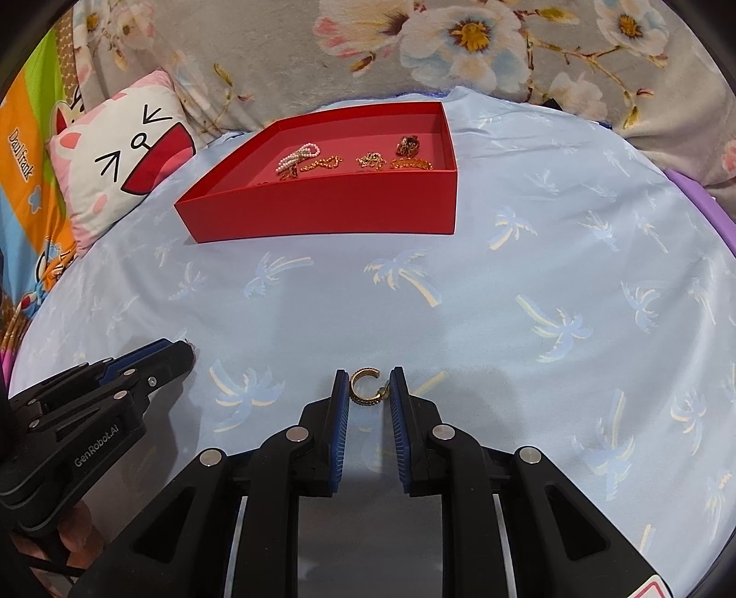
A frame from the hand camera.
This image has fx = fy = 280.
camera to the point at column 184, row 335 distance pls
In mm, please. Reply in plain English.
In this image, the depth of the point at column 184, row 335 is roughly 165 millimeters.
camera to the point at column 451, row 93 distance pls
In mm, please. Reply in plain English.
In this image, the depth of the point at column 451, row 93 is roughly 365 millimeters.
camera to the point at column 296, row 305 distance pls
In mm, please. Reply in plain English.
In this image, the depth of the point at column 296, row 305 is roughly 167 millimeters.
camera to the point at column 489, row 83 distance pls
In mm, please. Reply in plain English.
In this image, the depth of the point at column 489, row 83 is roughly 348 millimeters.
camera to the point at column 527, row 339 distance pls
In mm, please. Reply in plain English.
In this image, the depth of the point at column 527, row 339 is roughly 130 millimeters.
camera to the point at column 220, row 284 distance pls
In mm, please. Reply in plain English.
In this image, the depth of the point at column 220, row 284 is roughly 192 millimeters.
